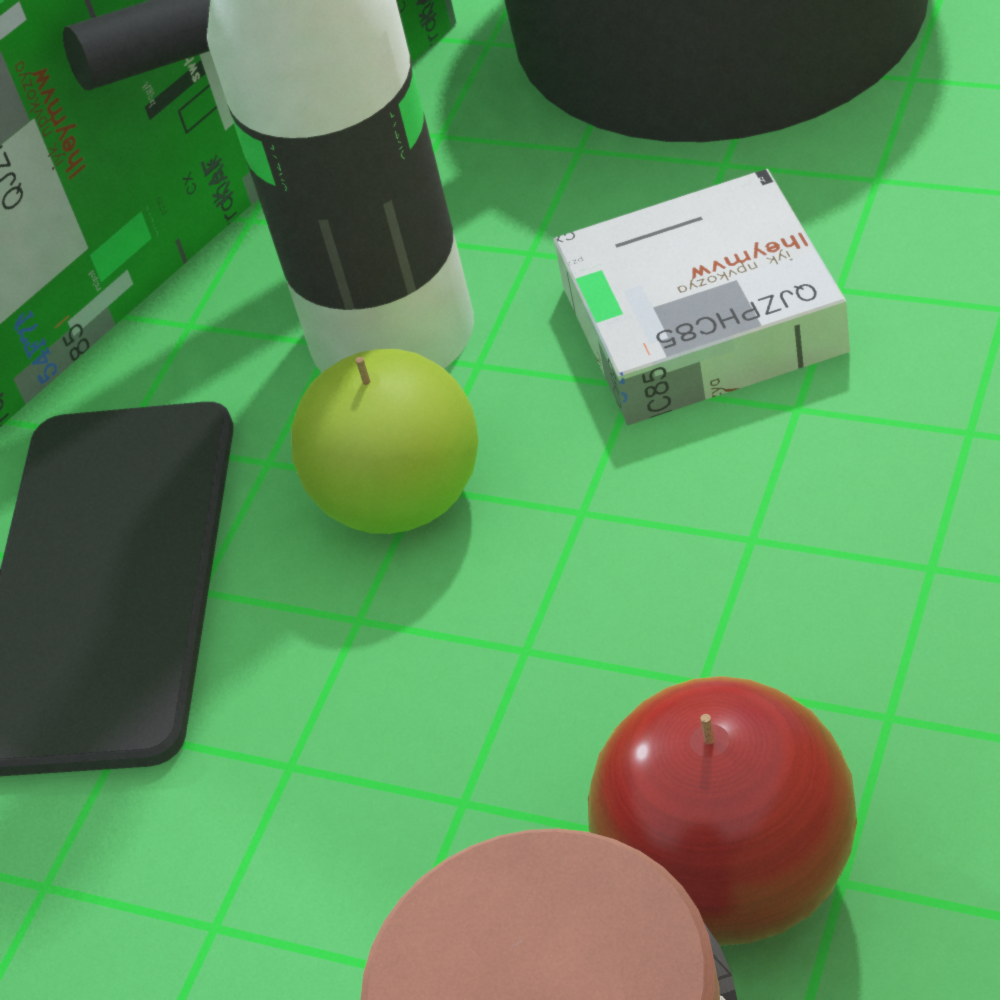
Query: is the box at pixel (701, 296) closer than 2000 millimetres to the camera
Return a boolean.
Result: true
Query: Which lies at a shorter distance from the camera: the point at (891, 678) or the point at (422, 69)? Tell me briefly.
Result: Going with the point at (891, 678).
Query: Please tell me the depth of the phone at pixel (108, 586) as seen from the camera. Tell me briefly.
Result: Its depth is about 725 millimetres.
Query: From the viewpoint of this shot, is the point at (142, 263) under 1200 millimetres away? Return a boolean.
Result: true
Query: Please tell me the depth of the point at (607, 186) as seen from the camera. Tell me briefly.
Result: The point at (607, 186) sits about 824 millimetres away.
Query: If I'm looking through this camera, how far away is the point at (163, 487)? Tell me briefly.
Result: The camera is 750 millimetres from the point at (163, 487).
